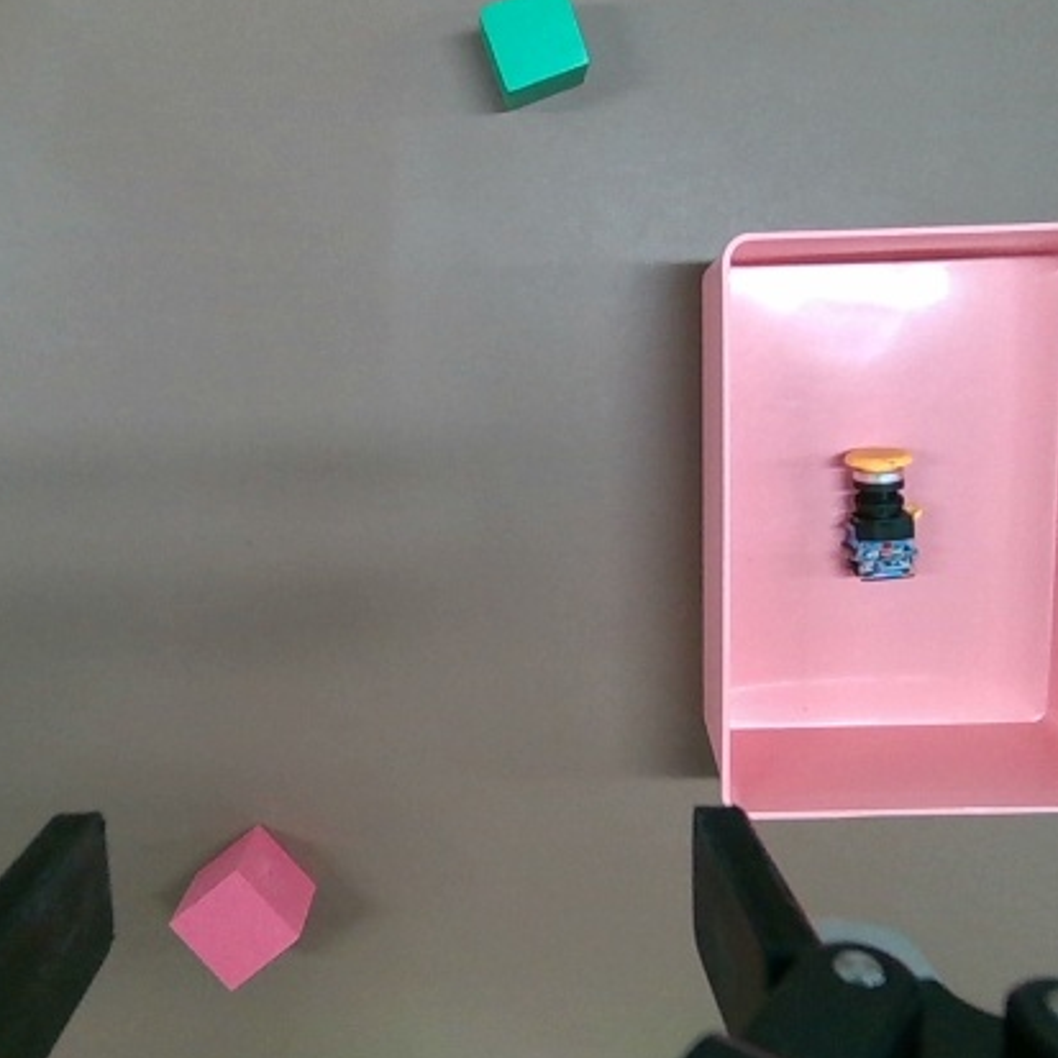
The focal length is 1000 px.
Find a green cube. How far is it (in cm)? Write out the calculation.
Location: (531, 34)
Endpoints: (489, 57), (577, 28)
Apparent span = √((577 − 489)² + (57 − 28)²) = 93 px
Actual span ≈ 5.0 cm
Distance from the camera = focal length × actual span / apparent span = 1000 × 5.0 / 93 = 53.8 cm
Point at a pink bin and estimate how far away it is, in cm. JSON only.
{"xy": [992, 682], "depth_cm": 63.1}
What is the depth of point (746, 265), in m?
0.598
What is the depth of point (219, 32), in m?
0.595
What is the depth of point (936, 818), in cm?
64.8
